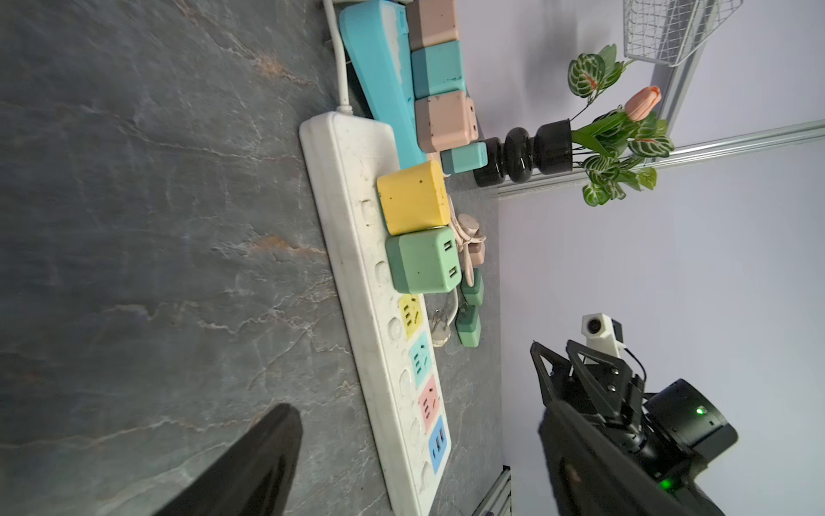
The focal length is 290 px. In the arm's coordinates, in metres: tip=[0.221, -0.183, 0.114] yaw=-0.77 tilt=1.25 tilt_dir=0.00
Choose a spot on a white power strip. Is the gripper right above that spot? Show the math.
White power strip: at (348, 144)
Going straight down, the gripper lands at: (226, 393)
Gap right in the image ≈ 0.033 m
Gap up in the image ≈ 0.134 m
Image right, in the arm's axes = (cos(yaw), sin(yaw)) = (cos(-0.77), sin(-0.77)) = (0.718, -0.696)
Image up, in the arm's axes = (-sin(yaw), cos(yaw)) = (0.696, 0.718)
Move = gap right × image right + gap up × image up = 0.033 × (0.718, -0.696) + 0.134 × (0.696, 0.718) = (0.117, 0.073) m
New position = tip + move = (0.221, -0.183) + (0.117, 0.073) = (0.338, -0.110) m
Length of the move = √(0.117² + 0.073²) = 0.138 m
Lined up (within 0.02 m)? 0.138 ≥ 0.02, so no
